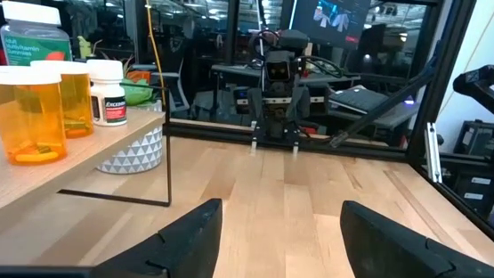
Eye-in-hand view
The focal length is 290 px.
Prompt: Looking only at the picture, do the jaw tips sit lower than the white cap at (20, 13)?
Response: Yes.

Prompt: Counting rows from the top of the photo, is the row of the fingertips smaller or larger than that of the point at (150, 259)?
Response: Smaller.

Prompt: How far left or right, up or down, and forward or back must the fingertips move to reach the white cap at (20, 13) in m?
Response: 0.265 m left, then 0.102 m up, then 0.244 m forward.

